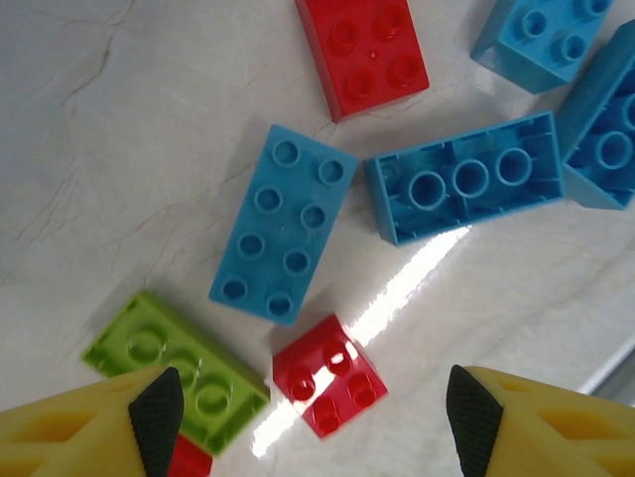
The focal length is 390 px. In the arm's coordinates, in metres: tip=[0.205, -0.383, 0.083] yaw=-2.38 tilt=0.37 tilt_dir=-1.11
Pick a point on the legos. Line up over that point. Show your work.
Legos: pixel (284, 225)
Spot straight below the gripper: (298, 326)
Offset right in the picture ≈ -0.005 m
Offset up in the picture ≈ 0.035 m
Picture right, in the arm's axes = (cos(yaw), sin(yaw)) = (cos(-2.38), sin(-2.38)) = (-0.724, -0.690)
Picture up, in the arm's axes = (-sin(yaw), cos(yaw)) = (0.690, -0.724)
Move = offset right * picture right + offset up * picture up = -0.005 * (-0.724, -0.690) + 0.035 * (0.690, -0.724) = (0.028, -0.022) m
Goal = tip + move = (0.205, -0.383) + (0.028, -0.022) = (0.233, -0.405) m
Length of the move = sqrt(0.028^2 + (-0.022)^2) = 0.036 m
Lined up before the move (within 0.02 m)? 0.036 >= 0.02, so no
